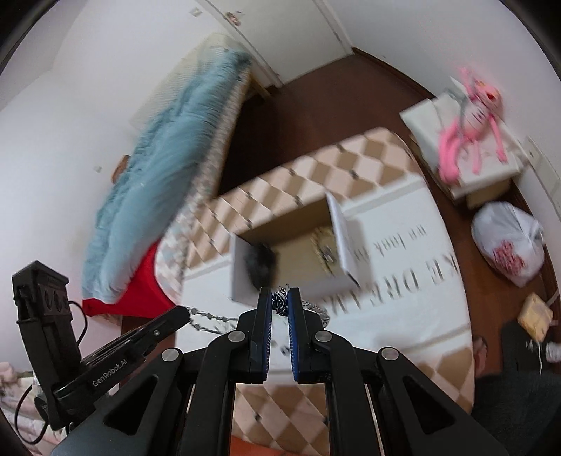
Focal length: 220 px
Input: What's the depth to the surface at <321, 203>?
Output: roughly 31.1 centimeters
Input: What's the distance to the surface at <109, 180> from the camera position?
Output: roughly 176.9 centimeters
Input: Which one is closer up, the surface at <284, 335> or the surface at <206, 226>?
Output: the surface at <284, 335>
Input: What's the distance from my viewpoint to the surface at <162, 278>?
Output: roughly 55.4 centimeters
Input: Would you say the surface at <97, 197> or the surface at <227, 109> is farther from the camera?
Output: the surface at <97, 197>
